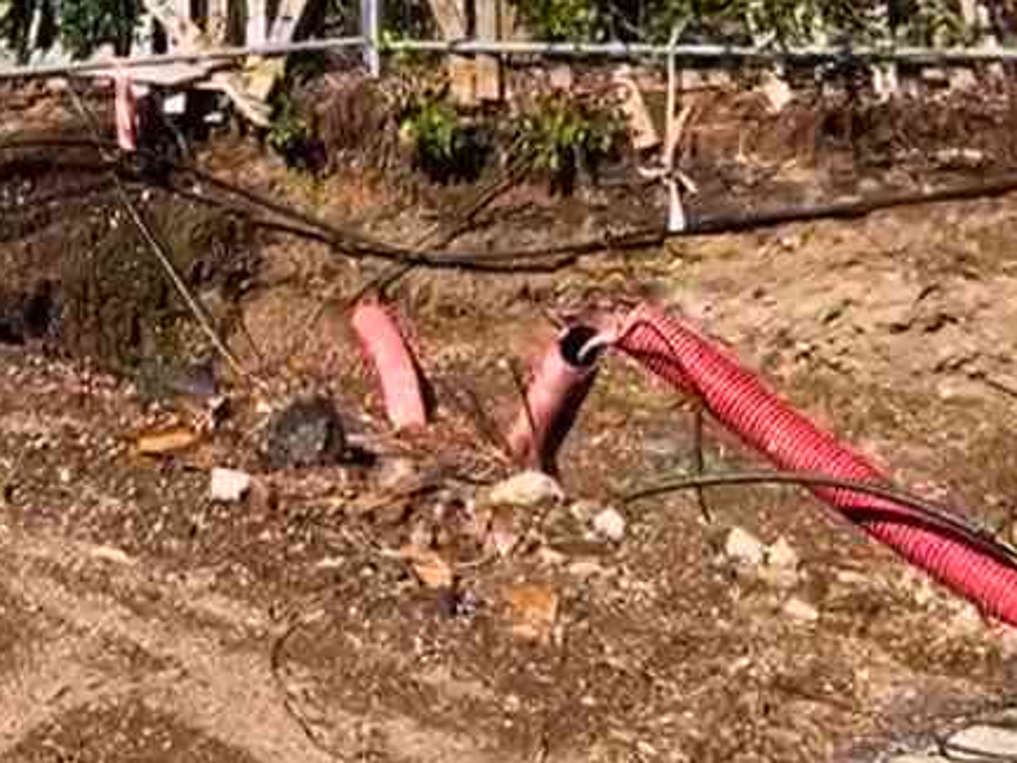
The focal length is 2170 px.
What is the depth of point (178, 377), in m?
7.770
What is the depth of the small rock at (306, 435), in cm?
621.5
